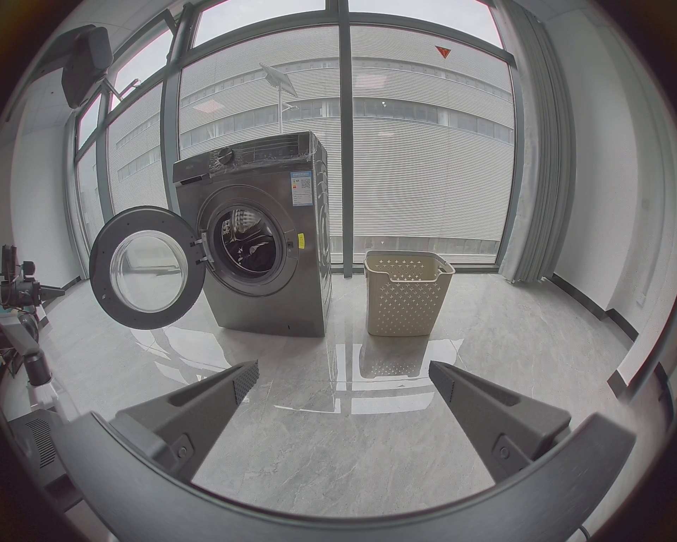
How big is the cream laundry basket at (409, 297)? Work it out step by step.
True span ≈ 41.4 cm
Edge pixels: (409, 251), (409, 336)
Apparent span = 336 - 251 = 85 px
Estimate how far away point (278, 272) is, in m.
0.681
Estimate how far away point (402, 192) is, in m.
1.189
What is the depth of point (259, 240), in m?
0.682
